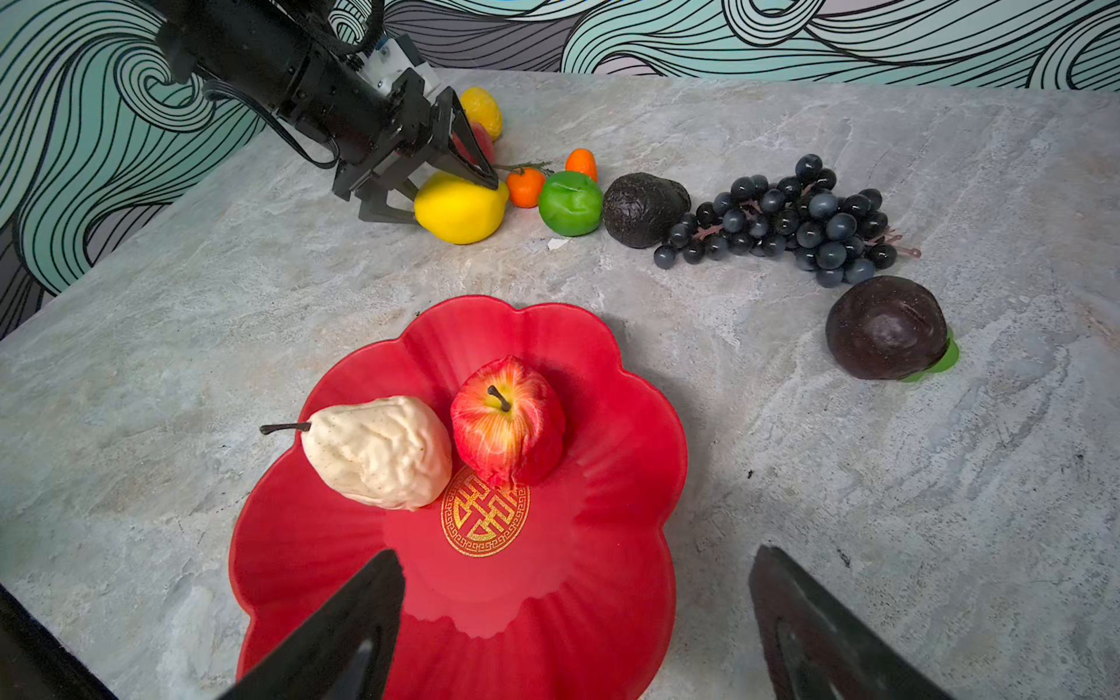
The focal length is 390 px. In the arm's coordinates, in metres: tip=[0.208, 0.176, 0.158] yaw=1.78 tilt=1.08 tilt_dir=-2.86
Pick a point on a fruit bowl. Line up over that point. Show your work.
Fruit bowl: pixel (636, 424)
Where the gripper would land: (607, 605)
Gap right in the picture: about 0.023 m
Gap up in the picture: about 0.085 m
Picture right, in the arm's axes = (cos(yaw), sin(yaw)) = (cos(1.78), sin(1.78)) = (-0.208, 0.978)
Picture up, in the arm's axes = (-sin(yaw), cos(yaw)) = (-0.978, -0.208)
Move = gap right * picture right + gap up * picture up = 0.023 * (-0.208, 0.978) + 0.085 * (-0.978, -0.208) = (-0.088, 0.005) m
New position = tip + move = (0.208, 0.176) + (-0.088, 0.005) = (0.120, 0.181) m
Distance to move = sqrt((-0.088)^2 + 0.005^2) = 0.088 m
Lined up already (within 0.02 m)? 0.088 >= 0.02, so no
